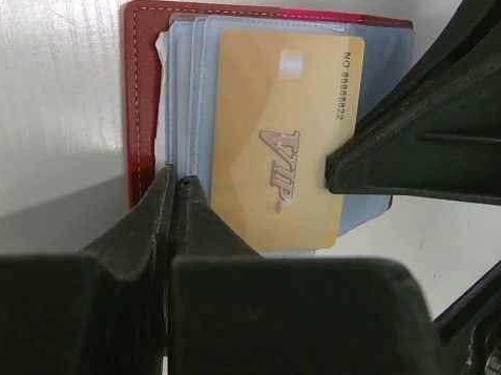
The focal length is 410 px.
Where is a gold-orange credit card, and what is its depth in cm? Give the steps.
Location: (288, 86)
Edge pixels: (279, 250), (293, 33)
Size in pixels = √((293 - 279)² + (250 - 33)²) = 217 px
Real size ≈ 8.2 cm
Depth = focal length · real size / size in pixels = 410 · 8.2 / 217 = 15.5 cm
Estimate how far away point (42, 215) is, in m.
0.130
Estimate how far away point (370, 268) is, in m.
0.033
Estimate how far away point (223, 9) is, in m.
0.155
